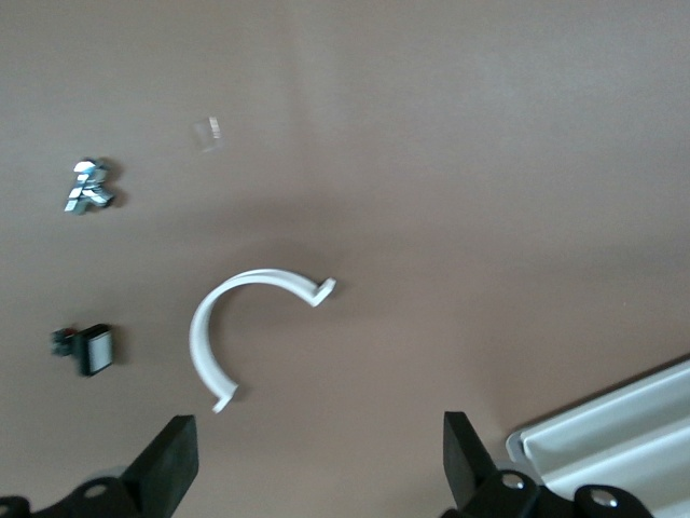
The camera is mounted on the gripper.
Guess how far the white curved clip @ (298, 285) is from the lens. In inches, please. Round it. roughly 17in
